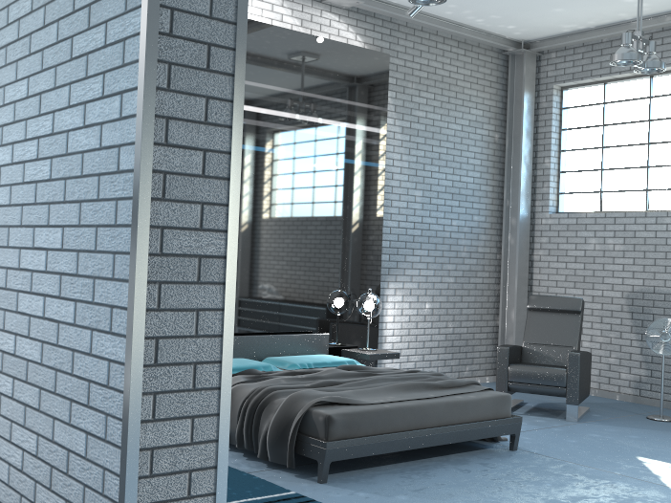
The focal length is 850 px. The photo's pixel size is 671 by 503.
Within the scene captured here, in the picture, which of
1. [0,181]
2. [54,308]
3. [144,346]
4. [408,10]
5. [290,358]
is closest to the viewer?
[144,346]

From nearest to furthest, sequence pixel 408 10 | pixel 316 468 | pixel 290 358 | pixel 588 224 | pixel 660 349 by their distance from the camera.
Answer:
pixel 316 468 → pixel 290 358 → pixel 408 10 → pixel 660 349 → pixel 588 224

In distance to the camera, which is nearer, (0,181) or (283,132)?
(0,181)

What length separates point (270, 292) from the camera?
7804 millimetres

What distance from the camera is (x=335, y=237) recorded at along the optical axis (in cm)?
830

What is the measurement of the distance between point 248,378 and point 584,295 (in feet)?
15.5

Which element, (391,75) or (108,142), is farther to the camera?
(391,75)

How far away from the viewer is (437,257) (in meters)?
9.46

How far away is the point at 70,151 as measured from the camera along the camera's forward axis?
2.50 m

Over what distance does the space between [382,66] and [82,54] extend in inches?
254

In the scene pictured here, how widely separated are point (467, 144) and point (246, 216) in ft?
10.8

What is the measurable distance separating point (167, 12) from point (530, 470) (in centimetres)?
455

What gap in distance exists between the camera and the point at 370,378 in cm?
640

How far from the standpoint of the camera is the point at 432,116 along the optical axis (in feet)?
30.7

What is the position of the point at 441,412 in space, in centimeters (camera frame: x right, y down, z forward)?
(73, 111, 591)

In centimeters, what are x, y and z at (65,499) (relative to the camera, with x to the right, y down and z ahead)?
(-78, 72, 243)

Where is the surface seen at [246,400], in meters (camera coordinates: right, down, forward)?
(-0.61, 1.02, 5.81)

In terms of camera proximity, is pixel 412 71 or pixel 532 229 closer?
pixel 412 71

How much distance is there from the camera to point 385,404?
571cm

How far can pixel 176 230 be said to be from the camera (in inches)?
87.5

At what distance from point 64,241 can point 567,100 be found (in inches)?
334

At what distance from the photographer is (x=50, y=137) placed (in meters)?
2.62

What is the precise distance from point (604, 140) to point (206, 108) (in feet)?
26.7
